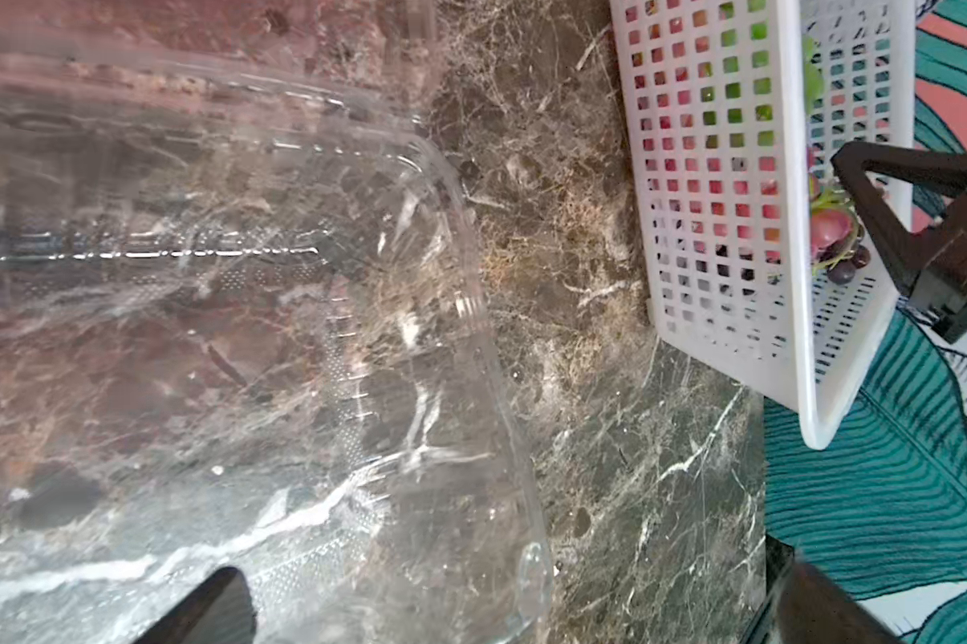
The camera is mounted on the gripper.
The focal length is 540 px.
Q: A person stands in front of the camera, facing it. Which of their hands, left or right, is farther from the container located at (124, 356)?
A: left
Q: If the hand sits mid-frame, which side of it, right or left, has less room to spare because of the container located at (124, 356)?
A: left
